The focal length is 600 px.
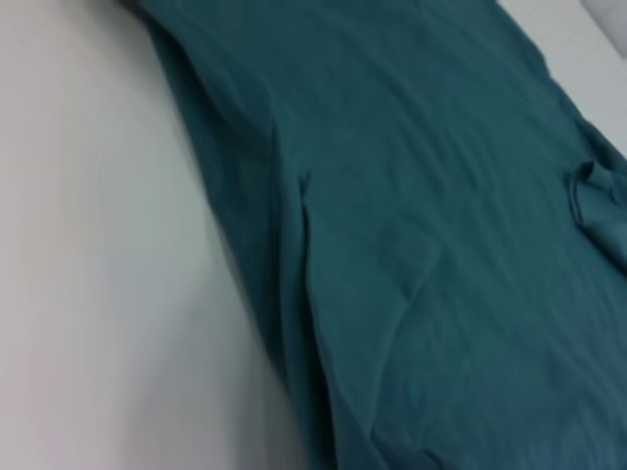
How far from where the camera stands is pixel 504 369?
0.32m

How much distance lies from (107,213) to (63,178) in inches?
0.86

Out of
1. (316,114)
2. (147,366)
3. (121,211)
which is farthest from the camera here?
(316,114)

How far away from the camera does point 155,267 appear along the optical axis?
23.9 cm

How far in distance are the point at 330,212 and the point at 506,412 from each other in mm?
132

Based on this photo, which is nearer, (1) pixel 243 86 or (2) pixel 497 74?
(1) pixel 243 86

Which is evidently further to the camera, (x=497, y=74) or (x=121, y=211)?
(x=497, y=74)

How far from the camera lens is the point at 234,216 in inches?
10.64

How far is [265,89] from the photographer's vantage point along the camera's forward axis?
292mm

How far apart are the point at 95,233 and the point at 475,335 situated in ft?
0.65

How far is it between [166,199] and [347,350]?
0.335 feet

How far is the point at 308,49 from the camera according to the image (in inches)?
15.66

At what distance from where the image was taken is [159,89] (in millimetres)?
299

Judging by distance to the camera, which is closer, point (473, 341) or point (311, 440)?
point (311, 440)

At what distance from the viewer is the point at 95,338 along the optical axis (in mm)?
210

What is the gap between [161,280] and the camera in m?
0.24

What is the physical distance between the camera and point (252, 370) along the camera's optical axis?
0.24 metres

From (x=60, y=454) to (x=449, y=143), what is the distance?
0.33 m

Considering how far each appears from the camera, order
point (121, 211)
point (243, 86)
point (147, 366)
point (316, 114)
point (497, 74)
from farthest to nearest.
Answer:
point (497, 74), point (316, 114), point (243, 86), point (121, 211), point (147, 366)

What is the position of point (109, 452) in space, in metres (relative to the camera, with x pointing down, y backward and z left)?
(0.068, -0.191, 0.063)

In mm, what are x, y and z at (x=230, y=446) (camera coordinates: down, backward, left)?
(74, -214, 27)

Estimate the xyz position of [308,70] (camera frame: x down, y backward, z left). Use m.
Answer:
(-0.108, -0.383, -0.001)
